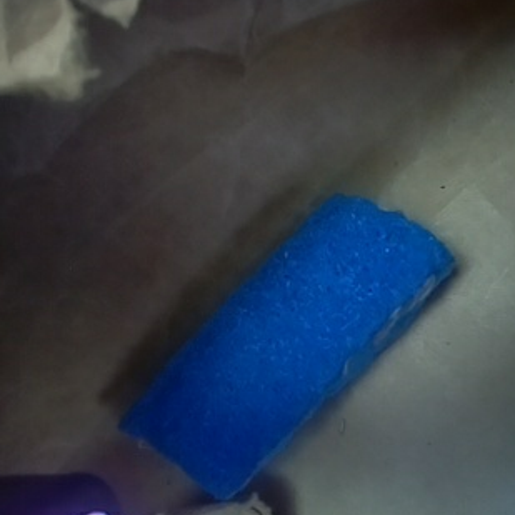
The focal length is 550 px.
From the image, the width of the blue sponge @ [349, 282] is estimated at 2.7 cm.
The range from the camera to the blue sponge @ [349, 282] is 10.4 cm.
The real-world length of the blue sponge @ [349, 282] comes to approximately 6.7 cm.
